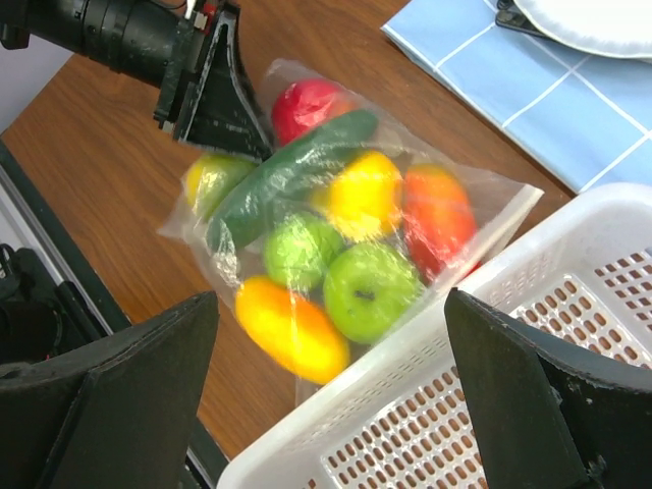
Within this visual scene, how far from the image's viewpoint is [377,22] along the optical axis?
15.65 inches

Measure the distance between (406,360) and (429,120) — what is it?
0.22m

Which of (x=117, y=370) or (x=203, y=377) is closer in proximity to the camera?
(x=117, y=370)

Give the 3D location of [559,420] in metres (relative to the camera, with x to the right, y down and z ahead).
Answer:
(0.042, 0.031, 0.073)

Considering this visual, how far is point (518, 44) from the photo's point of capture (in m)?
0.35

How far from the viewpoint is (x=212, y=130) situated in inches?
12.53

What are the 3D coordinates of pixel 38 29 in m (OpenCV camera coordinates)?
(-0.197, -0.147, 0.263)

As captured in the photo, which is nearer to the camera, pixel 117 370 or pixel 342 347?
pixel 117 370

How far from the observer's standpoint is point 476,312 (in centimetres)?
11.7

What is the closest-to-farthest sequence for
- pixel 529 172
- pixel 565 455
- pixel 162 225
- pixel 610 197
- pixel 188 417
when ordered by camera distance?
pixel 565 455 < pixel 188 417 < pixel 610 197 < pixel 529 172 < pixel 162 225

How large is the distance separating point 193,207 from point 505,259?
10.35 inches

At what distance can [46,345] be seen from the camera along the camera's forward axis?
0.41m

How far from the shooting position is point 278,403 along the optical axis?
370mm

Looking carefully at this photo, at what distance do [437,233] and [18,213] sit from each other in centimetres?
49.5

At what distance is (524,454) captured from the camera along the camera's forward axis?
87 millimetres

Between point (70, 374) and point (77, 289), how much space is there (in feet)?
1.47

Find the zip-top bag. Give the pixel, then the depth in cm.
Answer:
[335,228], 30.4 cm

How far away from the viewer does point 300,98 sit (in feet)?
1.08
